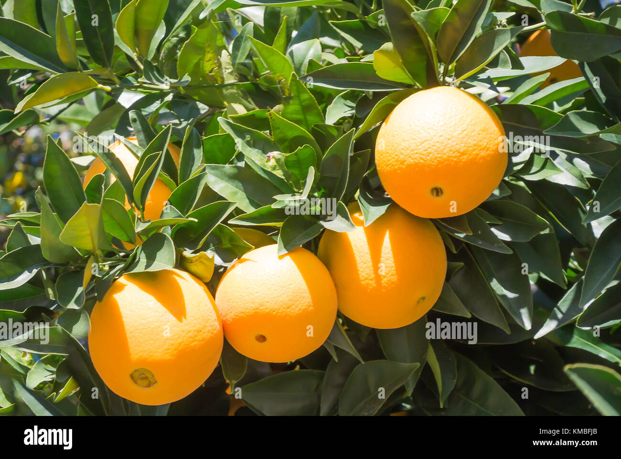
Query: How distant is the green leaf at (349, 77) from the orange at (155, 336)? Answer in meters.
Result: ~0.193 m
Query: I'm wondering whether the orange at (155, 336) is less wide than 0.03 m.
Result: No
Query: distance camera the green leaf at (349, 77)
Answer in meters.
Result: ~0.502 m
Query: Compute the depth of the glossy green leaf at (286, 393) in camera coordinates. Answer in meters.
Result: ~0.549 m
